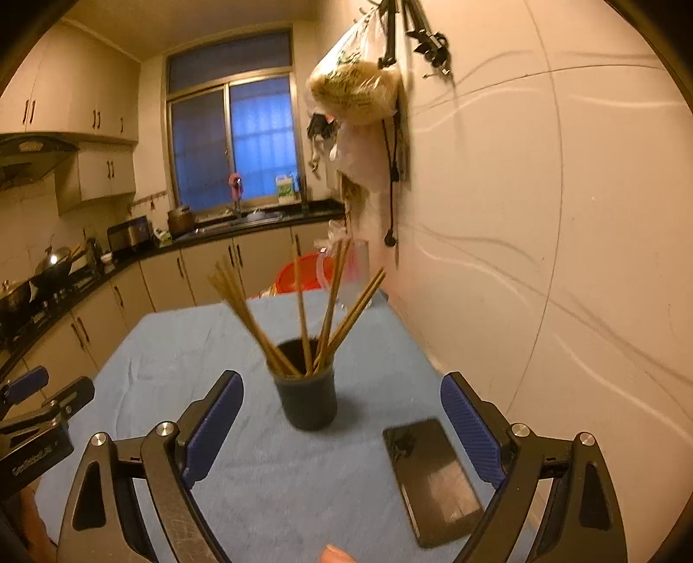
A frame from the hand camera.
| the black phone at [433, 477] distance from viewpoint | 229 millimeters |
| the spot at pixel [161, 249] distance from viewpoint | 1432 millimeters |
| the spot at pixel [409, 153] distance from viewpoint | 582 millimeters |
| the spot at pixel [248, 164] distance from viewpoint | 1940 millimeters |
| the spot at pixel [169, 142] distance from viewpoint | 1620 millimeters |
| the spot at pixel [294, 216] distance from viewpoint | 1672 millimeters |
